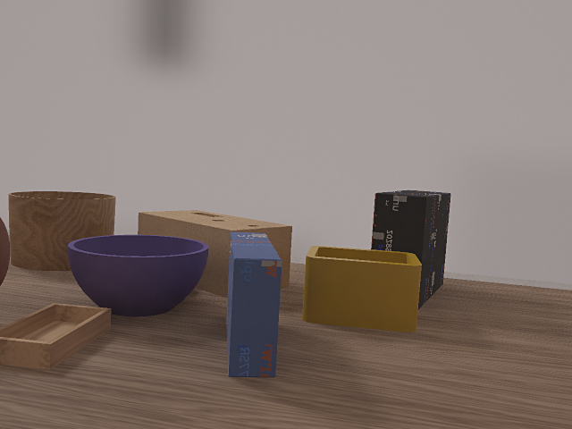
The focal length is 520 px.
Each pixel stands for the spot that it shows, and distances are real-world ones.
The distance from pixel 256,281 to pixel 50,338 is 15.3 cm.
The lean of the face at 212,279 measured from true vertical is 0°.
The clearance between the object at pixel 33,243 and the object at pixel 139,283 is 10.2 cm.
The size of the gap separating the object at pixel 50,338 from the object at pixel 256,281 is 8.5 cm.
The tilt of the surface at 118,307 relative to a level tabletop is 47°.
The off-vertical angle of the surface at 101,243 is 4°.
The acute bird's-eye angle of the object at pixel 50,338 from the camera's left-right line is 83°.
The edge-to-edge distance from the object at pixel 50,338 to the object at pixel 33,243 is 18.4 cm.
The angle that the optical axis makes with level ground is 6°.
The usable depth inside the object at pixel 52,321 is 1.2 cm.
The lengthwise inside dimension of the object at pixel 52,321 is 7.1 cm.
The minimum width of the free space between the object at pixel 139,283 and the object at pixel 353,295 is 8.3 cm.
